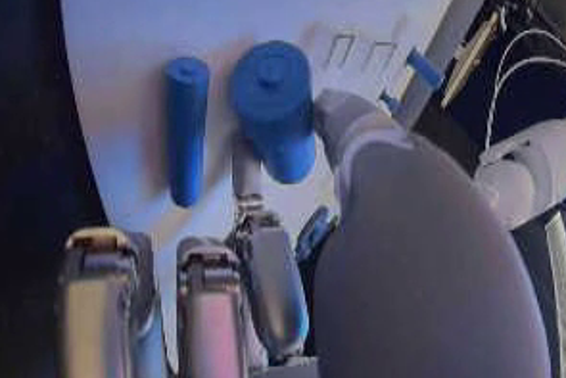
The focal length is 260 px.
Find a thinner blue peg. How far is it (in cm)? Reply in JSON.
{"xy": [183, 129], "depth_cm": 8.2}
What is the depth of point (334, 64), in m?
0.141
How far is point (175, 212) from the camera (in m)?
0.125
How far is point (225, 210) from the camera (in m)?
0.166
